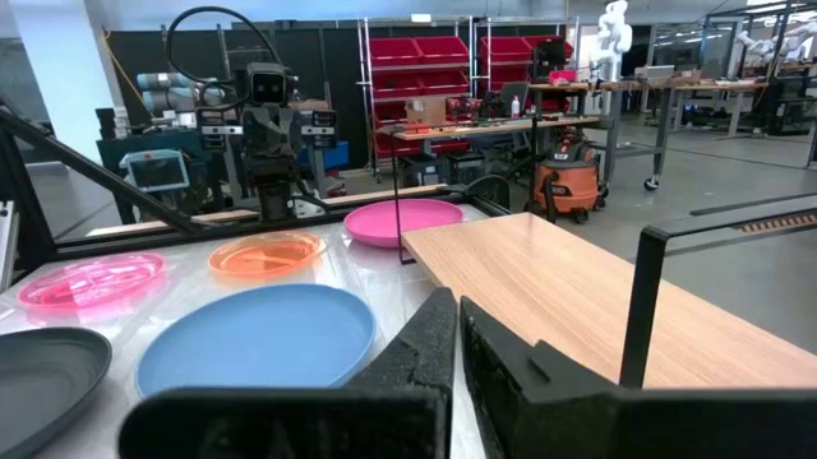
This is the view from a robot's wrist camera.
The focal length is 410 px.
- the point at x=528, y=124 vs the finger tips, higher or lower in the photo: higher
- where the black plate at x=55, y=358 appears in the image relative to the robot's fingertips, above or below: below
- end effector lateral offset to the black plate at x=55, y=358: left: 32.9 centimeters
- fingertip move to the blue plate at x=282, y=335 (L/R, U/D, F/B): left: 13.4 centimeters, down: 17.7 centimeters, forward: 23.9 centimeters
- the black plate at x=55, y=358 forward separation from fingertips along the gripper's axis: 20.6 centimeters
